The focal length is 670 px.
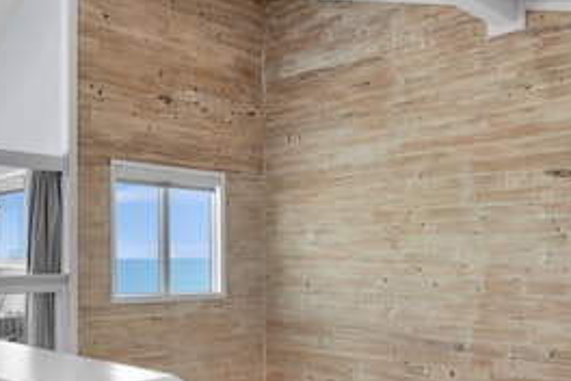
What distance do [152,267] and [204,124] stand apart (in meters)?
1.31

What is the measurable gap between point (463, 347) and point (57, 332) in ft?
9.56

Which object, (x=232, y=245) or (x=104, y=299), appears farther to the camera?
(x=232, y=245)

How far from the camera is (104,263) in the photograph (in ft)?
16.3

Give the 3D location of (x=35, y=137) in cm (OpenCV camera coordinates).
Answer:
(-204, -44, 530)

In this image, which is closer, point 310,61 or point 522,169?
point 522,169

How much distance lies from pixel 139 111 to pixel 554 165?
2.95 meters

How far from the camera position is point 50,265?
15.4 feet

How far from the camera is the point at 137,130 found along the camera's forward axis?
528cm

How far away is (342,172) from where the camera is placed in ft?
19.0

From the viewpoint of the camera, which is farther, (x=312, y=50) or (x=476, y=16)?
(x=312, y=50)

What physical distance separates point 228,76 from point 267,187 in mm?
1052

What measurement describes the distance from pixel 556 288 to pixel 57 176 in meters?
3.49

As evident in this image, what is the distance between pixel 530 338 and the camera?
4.75 meters

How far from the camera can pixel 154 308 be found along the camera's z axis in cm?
525

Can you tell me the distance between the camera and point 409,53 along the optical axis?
5526mm

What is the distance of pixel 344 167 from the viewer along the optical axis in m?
5.79

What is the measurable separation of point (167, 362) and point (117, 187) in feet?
4.82

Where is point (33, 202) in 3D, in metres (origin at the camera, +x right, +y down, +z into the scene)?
(-1.86, 0.08, 4.75)

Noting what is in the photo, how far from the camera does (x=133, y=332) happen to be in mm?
5065

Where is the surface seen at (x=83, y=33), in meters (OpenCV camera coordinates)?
(-1.52, -1.17, 4.96)
